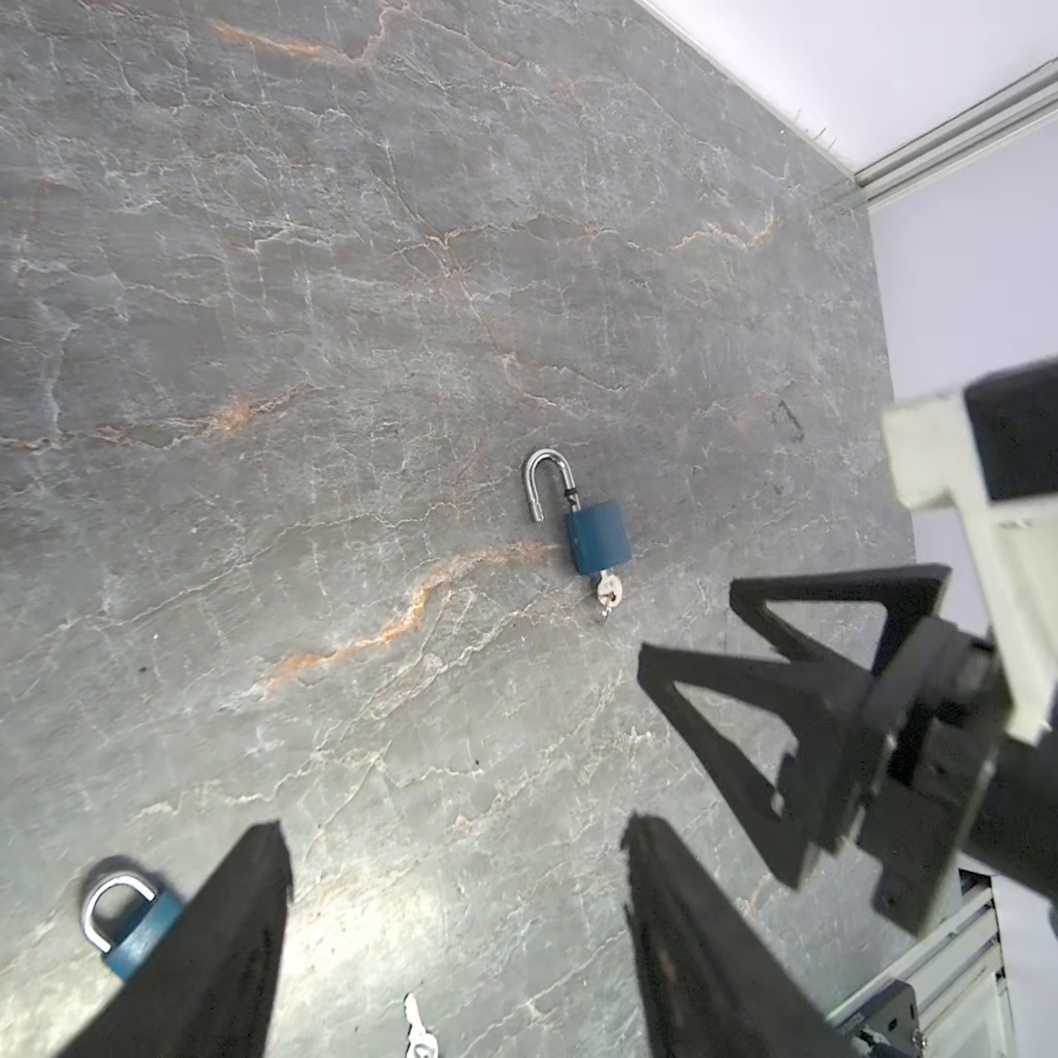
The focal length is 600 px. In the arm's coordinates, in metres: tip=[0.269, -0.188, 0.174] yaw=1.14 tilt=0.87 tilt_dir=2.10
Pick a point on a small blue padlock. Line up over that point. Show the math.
Small blue padlock: at (144, 922)
Going straight down, the gripper lands at: (199, 745)
Offset right in the image ≈ -0.016 m
Offset up in the image ≈ -0.050 m
Image right, in the arm's axes = (cos(yaw), sin(yaw)) = (cos(1.14), sin(1.14)) = (0.418, 0.909)
Image up, in the arm's axes = (-sin(yaw), cos(yaw)) = (-0.909, 0.418)
Move = offset right * image right + offset up * image up = -0.016 * (0.418, 0.909) + (-0.050) * (-0.909, 0.418) = (0.039, -0.035) m
Goal = tip + move = (0.269, -0.188) + (0.039, -0.035) = (0.308, -0.223) m
Length of the move = sqrt(0.039^2 + (-0.035)^2) = 0.052 m
Lined up before moving (within 0.02 m)? 0.052 >= 0.02, so no
